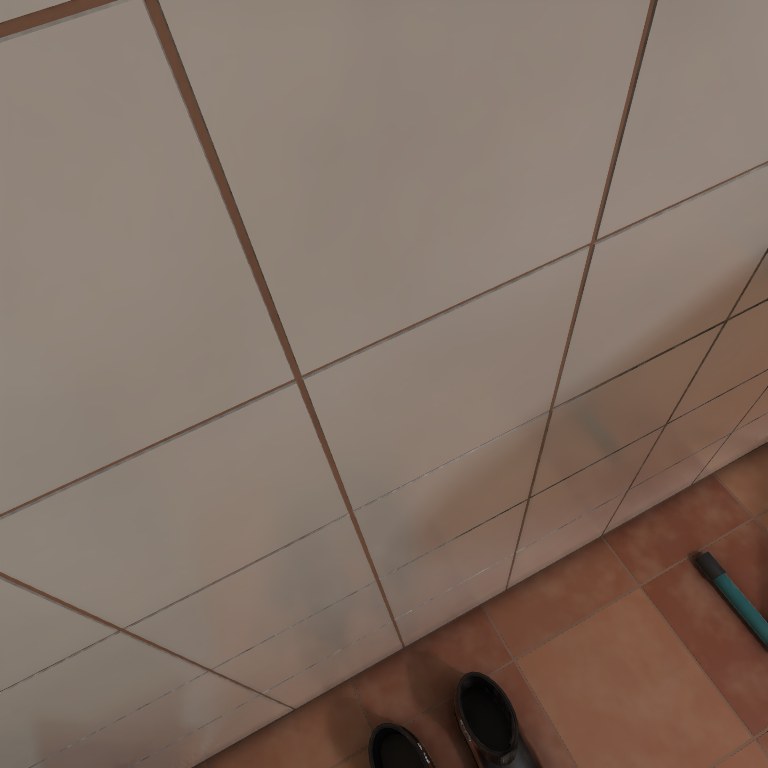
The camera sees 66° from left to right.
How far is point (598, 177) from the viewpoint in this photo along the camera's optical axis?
32.5 centimetres

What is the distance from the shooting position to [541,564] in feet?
3.314

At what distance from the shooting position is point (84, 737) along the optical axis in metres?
0.605

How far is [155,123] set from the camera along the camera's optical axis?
199mm

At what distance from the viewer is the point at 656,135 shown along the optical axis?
0.322 meters

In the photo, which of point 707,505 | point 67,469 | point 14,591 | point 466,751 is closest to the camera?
point 67,469

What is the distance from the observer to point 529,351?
435 millimetres

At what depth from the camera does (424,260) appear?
0.310 m

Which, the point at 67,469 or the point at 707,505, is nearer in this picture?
the point at 67,469

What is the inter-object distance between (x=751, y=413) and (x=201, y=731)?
2.985 feet

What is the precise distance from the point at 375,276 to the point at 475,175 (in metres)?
0.068

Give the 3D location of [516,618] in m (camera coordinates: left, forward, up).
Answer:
(-0.223, 1.003, -0.395)

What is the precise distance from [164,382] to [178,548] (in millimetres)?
172

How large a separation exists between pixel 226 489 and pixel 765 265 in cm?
48.4

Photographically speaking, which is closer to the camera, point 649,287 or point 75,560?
point 75,560

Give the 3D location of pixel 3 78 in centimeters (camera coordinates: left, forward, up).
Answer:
(10.9, 17.1, 8.8)

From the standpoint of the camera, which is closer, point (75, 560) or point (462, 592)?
point (75, 560)

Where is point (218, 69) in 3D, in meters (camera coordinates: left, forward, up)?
(0.054, 0.196, 0.103)

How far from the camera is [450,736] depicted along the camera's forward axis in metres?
0.918

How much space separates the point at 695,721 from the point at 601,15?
1001mm

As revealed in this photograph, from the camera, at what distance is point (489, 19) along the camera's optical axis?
22.7 centimetres

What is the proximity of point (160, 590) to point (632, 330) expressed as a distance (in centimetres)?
42.4

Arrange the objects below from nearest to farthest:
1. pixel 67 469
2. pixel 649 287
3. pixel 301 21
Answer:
1. pixel 301 21
2. pixel 67 469
3. pixel 649 287
